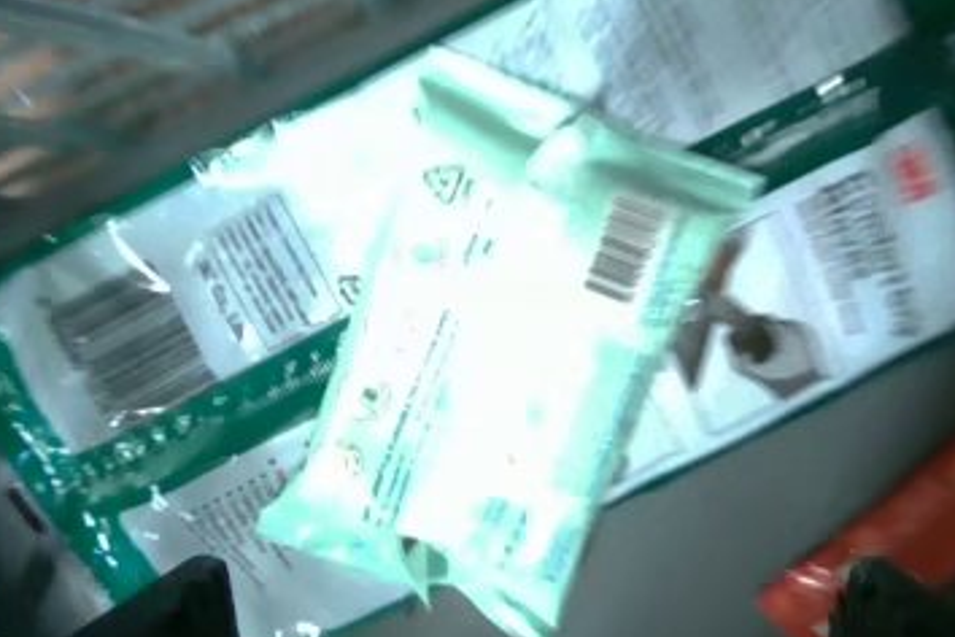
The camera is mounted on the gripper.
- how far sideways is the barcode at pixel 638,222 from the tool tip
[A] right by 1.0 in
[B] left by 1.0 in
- A
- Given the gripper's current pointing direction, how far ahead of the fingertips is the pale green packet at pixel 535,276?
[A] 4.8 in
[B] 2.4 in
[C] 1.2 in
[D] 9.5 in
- A
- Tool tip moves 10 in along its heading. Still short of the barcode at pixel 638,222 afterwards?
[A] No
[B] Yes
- A
